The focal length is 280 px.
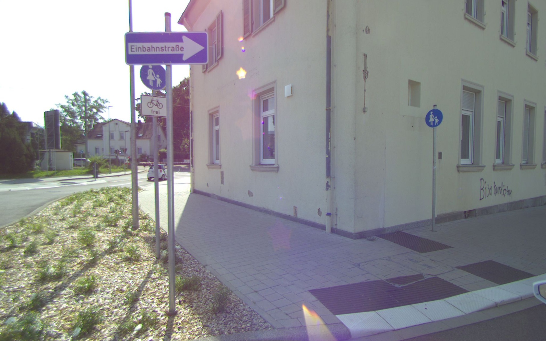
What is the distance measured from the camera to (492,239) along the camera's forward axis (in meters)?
5.66

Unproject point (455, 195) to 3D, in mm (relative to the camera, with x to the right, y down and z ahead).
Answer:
(5107, 610, 7932)

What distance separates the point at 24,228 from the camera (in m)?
5.86

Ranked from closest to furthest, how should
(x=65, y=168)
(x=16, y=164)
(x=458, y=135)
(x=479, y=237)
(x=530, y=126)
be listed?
(x=479, y=237)
(x=458, y=135)
(x=530, y=126)
(x=16, y=164)
(x=65, y=168)

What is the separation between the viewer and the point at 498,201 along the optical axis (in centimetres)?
965

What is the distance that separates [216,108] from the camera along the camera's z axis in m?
11.4

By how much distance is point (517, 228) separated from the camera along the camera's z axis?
6802 mm

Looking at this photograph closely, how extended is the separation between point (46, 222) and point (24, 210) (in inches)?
121

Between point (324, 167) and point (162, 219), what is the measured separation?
4607 mm

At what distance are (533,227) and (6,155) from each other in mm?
38021

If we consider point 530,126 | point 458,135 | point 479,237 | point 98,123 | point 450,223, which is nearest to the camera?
point 479,237

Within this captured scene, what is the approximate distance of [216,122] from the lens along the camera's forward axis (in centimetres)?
1263

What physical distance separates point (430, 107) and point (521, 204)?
790cm

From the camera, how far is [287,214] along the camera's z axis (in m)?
7.47

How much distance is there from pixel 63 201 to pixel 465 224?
12049 mm

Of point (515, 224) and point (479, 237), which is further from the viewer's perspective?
point (515, 224)

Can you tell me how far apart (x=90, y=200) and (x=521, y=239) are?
13273 mm

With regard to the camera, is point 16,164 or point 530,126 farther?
point 16,164

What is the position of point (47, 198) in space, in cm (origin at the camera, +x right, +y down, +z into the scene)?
(-926, 103, 1141)

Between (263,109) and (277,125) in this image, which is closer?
(277,125)

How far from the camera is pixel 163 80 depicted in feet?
8.64

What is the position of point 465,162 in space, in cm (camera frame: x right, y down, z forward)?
(572, -29, 841)

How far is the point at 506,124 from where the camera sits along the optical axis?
9.89 metres
